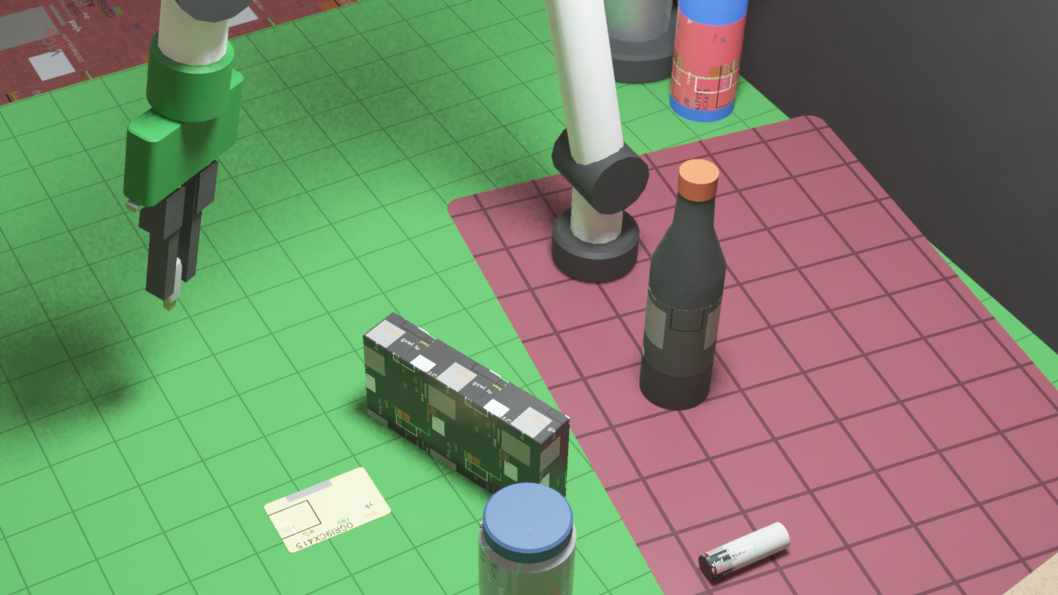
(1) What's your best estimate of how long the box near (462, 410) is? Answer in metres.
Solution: close to 0.2 metres
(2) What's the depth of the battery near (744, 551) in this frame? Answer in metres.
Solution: 1.3 metres.
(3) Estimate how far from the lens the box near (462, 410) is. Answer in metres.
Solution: Depth: 1.3 metres.
